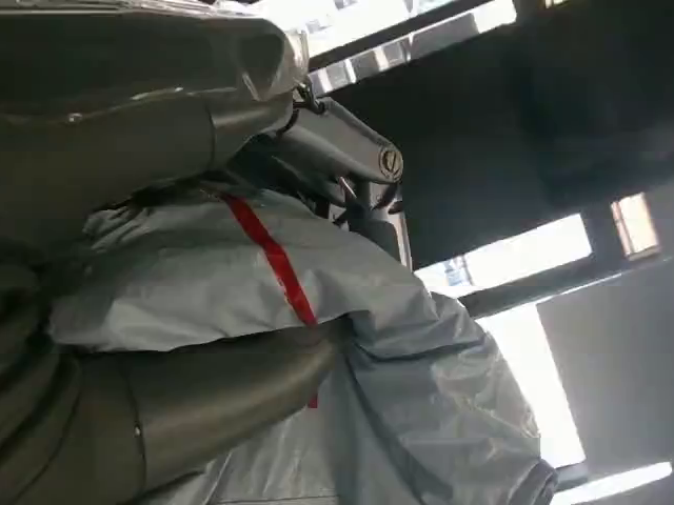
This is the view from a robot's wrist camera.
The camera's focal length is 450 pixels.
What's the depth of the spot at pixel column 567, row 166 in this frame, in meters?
roughly 0.284 meters
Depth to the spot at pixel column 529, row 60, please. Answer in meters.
roughly 0.288 meters
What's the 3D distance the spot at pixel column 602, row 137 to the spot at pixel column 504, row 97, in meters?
roughly 0.068 meters
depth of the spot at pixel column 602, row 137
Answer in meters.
roughly 0.279 meters
